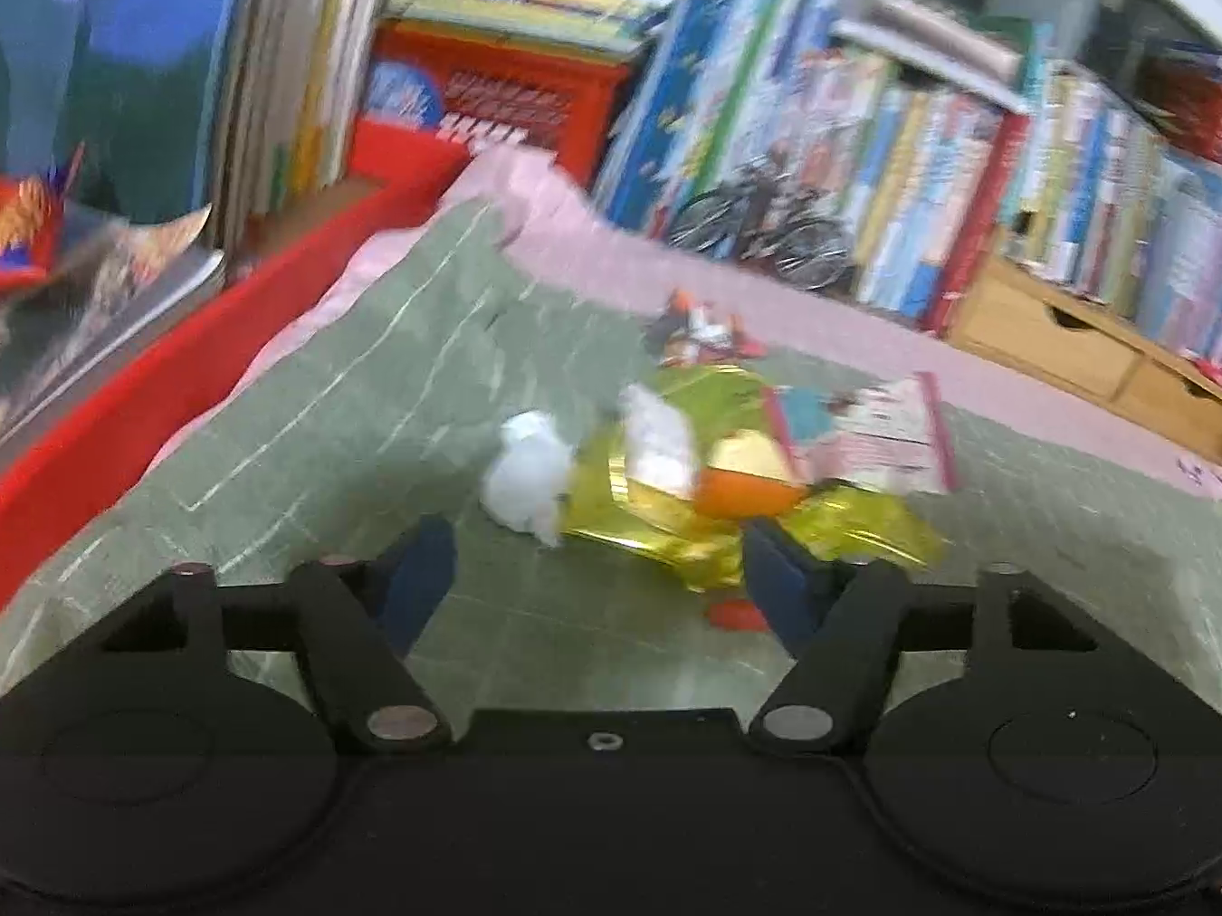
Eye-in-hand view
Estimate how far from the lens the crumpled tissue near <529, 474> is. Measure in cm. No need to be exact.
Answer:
23 cm.
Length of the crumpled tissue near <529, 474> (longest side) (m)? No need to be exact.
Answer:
0.05 m.
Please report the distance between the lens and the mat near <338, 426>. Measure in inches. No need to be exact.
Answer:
9 in.
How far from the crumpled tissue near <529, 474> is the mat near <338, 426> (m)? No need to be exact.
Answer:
0.07 m.
